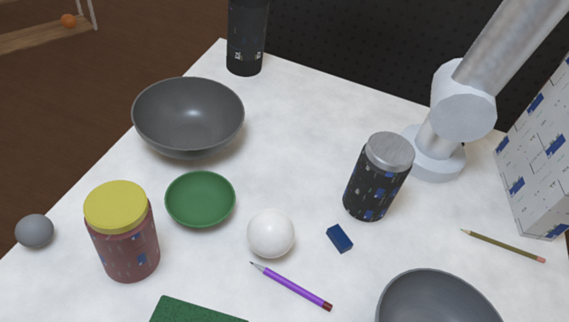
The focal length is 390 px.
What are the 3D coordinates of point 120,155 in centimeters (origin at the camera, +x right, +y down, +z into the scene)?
(-26.4, -0.9, 63.1)

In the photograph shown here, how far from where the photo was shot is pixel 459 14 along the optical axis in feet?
3.04

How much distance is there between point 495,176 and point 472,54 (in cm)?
27.3

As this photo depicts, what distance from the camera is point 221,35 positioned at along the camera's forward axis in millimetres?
2440

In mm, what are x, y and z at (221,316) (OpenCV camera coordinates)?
(-73, 181, 458)

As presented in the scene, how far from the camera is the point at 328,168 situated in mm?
676

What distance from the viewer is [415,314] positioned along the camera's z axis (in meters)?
0.52

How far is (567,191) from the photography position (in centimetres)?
54.8

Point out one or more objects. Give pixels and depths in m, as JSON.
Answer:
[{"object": "block", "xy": [339, 239], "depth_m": 0.567}, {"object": "pencil", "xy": [504, 246], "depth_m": 0.609}, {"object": "ball", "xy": [270, 233], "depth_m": 0.502}]

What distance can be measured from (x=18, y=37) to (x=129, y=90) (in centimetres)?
74.6

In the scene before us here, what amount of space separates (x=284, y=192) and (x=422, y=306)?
0.26 metres

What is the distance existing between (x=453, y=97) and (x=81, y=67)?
2.02 m

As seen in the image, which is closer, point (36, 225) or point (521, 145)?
point (36, 225)

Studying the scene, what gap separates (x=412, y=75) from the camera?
1.07 metres

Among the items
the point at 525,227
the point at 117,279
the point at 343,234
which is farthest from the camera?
the point at 525,227

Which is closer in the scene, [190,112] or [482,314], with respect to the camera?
[482,314]

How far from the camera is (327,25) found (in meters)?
1.06

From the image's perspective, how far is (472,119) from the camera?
1.913 ft
